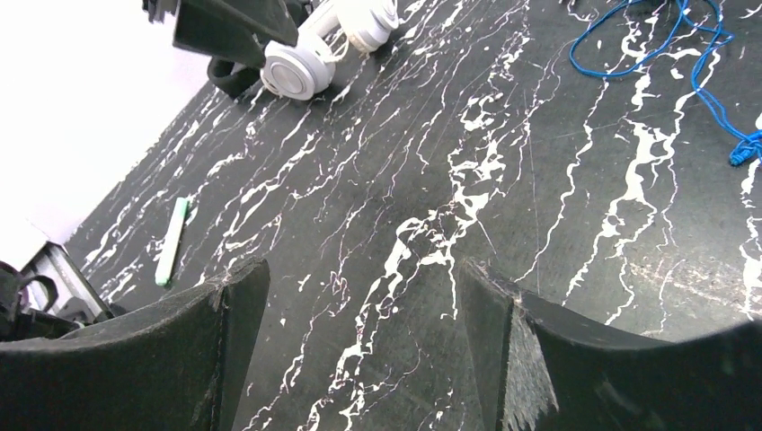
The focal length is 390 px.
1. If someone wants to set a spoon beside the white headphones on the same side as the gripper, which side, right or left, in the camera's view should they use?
right
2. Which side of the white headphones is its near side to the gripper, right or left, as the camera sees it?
right
